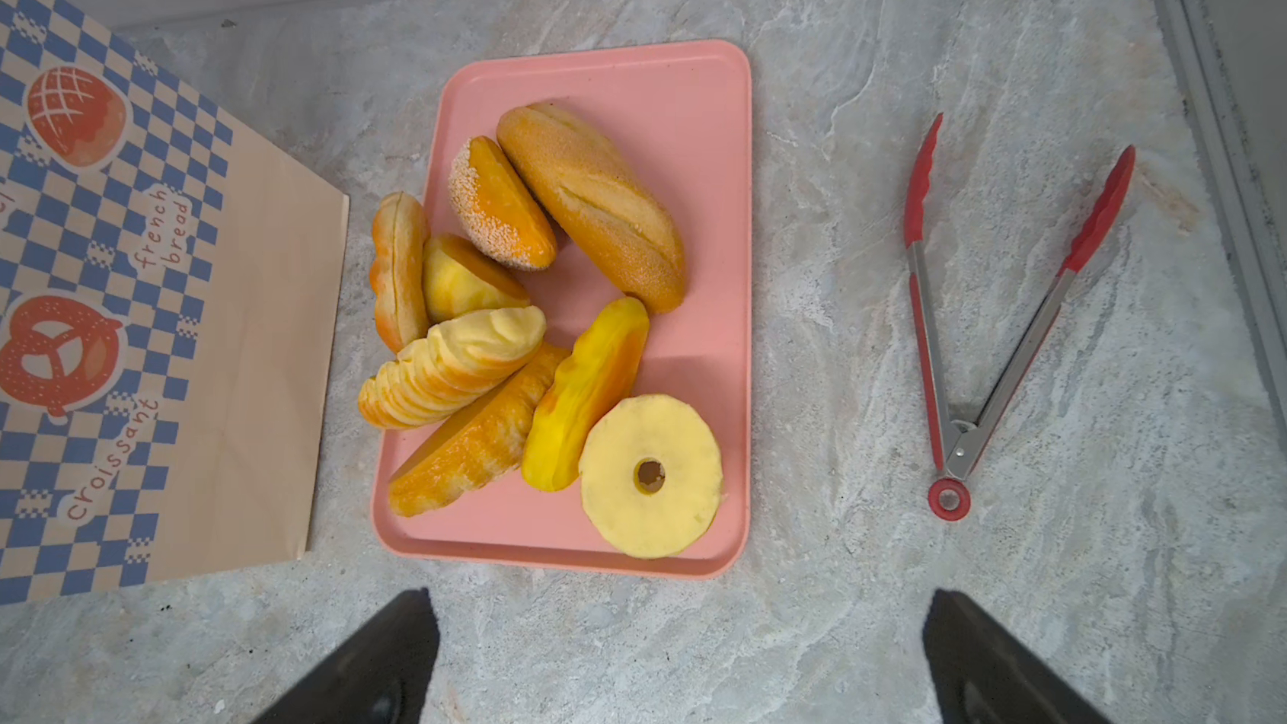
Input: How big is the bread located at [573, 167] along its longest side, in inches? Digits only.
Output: 7.0
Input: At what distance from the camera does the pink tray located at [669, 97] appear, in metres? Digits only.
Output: 0.421
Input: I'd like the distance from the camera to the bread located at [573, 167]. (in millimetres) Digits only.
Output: 356
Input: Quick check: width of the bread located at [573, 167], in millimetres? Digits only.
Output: 59
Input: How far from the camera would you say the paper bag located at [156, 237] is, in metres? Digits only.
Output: 0.285
